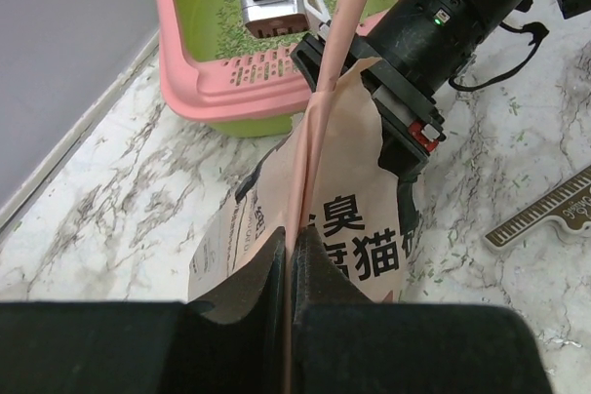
do the fingertips overshoot the litter box near x=207, y=96 when the gripper goes 500 millimeters forward?
=> yes
Which direction on screen, down or up, brings the strip to the litter box near x=207, y=96?
=> up
Holding the gripper in place, would the litter box near x=207, y=96 need a rightward shift to come in line with it?
=> yes
Is the strip to the left of the tool center point of the end effector?
=> no
